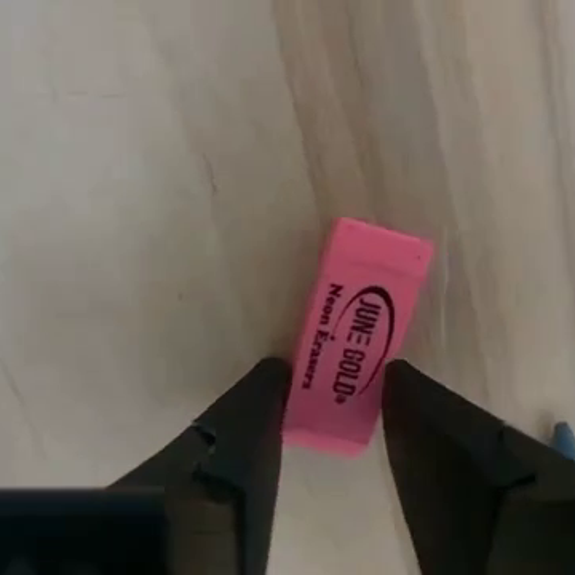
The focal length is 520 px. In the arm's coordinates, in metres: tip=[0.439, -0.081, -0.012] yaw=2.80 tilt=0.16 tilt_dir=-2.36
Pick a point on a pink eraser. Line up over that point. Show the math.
Pink eraser: at (356, 360)
Spot straight below the gripper: (338, 380)
Error right in the picture ≈ 0.000 m
Error up in the picture ≈ 0.012 m
Picture right, in the arm's axes = (cos(yaw), sin(yaw)) = (cos(2.80), sin(2.80)) = (-0.942, 0.335)
Picture up, in the arm's axes = (-sin(yaw), cos(yaw)) = (-0.335, -0.942)
Move = error right × picture right + error up × picture up = 0.000 × (-0.942, 0.335) + 0.012 × (-0.335, -0.942) = (-0.004, -0.011) m
Target = tip + move = (0.439, -0.081) + (-0.004, -0.011) = (0.435, -0.092) m
Length of the move = √((-0.004)² + (-0.011)²) = 0.012 m
Lined up to begin with (within 0.02 m)? 0.012 < 0.02, so yes
